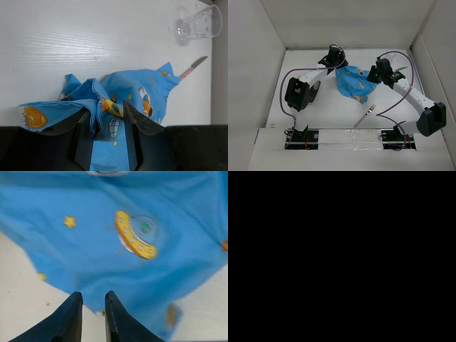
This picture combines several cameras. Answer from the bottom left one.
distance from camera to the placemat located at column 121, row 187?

Depth: 277mm.

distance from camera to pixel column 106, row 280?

Depth: 312mm.

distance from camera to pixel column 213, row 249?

Depth: 270mm.

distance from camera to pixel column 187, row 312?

Depth: 300mm.

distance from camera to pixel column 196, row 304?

Depth: 295mm.

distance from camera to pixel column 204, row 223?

Depth: 269mm.

